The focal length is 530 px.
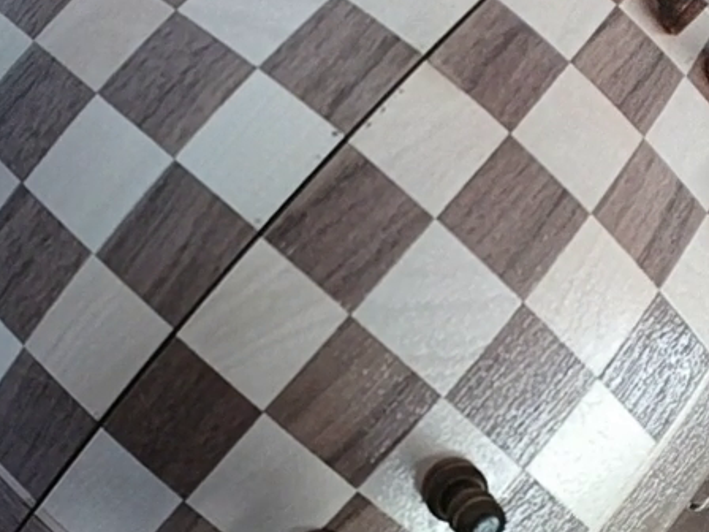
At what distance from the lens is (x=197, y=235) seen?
122 millimetres

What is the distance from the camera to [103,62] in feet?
0.41

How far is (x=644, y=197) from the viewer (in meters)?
0.13

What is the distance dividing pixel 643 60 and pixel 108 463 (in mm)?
185

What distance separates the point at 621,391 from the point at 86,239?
14.4cm

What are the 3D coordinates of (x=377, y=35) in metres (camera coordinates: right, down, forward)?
(0.006, -0.060, 0.130)

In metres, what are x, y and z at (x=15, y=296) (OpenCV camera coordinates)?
(-0.087, 0.006, 0.117)

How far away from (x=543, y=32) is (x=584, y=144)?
34 mm

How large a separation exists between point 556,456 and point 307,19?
130 millimetres

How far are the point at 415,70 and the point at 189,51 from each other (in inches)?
2.28

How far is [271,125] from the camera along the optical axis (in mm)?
126

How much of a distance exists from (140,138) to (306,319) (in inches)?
2.41

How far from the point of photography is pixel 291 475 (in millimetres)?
120

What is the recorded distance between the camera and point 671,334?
131 millimetres

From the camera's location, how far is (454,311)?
0.413 ft

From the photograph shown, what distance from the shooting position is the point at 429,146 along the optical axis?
0.13 metres

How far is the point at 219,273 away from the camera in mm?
122

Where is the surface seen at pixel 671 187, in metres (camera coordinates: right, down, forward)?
(0.091, -0.024, 0.134)
